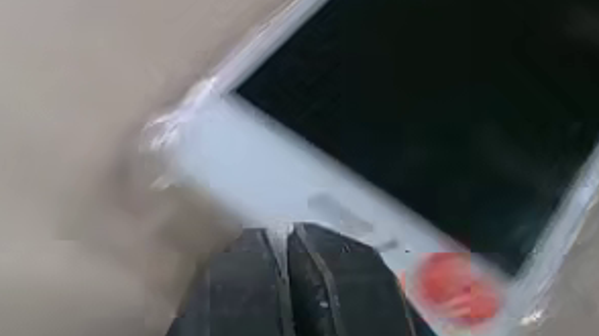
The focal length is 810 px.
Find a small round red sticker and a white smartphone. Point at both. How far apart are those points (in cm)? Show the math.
Small round red sticker: pixel (451, 286), depth ≈ 11.1 cm
White smartphone: pixel (443, 102), depth ≈ 12.9 cm
Difference in the image plane ≈ 2.8 cm
Depth difference = 12.9 − 11.1 = 1.8 cm
Distance = √(difference in the image plane² + depth difference²) = √(2.8² + 1.8²) = 3.3 cm
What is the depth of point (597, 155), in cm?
12.9
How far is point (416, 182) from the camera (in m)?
0.119
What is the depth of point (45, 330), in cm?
9.9
